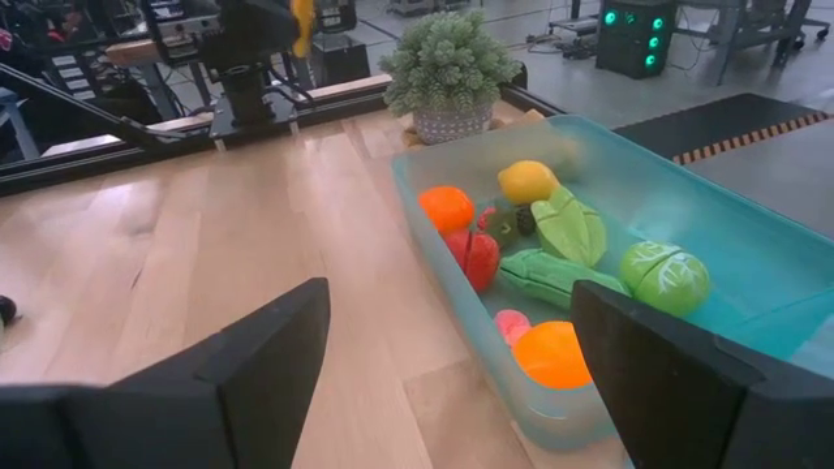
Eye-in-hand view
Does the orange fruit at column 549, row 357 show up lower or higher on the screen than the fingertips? Lower
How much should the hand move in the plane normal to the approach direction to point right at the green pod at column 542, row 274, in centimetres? 7.6 centimeters right, 7.3 centimeters down
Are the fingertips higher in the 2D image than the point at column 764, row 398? Yes
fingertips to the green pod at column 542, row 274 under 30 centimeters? Yes
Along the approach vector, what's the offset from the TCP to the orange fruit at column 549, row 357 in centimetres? Roughly 8.2 centimeters
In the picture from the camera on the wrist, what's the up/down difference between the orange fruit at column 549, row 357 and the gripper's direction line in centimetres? 7.9 centimeters down
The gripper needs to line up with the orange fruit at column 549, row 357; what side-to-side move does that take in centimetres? 5.7 centimeters right
